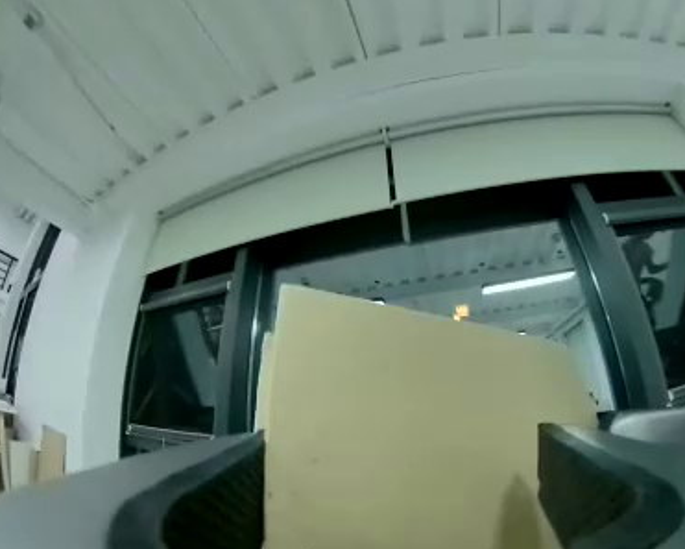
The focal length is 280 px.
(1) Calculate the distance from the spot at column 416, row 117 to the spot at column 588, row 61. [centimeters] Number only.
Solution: 95
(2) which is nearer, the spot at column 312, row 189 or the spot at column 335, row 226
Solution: spot at column 312, row 189
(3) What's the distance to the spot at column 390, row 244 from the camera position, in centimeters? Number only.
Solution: 145
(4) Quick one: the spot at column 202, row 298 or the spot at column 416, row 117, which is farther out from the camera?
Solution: spot at column 202, row 298
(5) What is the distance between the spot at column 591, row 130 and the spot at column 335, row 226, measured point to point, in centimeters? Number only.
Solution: 148
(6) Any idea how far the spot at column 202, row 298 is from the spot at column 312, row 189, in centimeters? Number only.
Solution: 83
